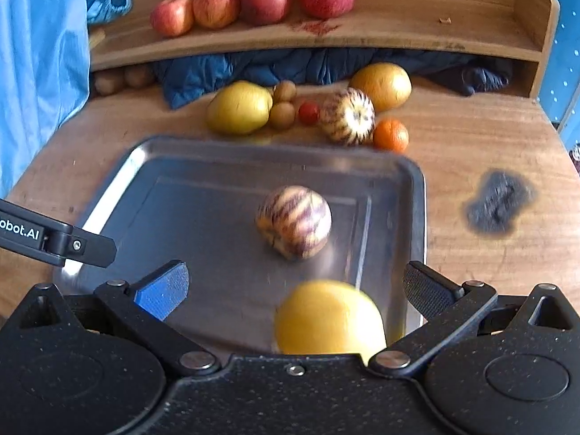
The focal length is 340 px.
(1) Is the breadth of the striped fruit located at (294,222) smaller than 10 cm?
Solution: yes
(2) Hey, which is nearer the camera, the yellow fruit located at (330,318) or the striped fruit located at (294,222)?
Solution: yellow fruit
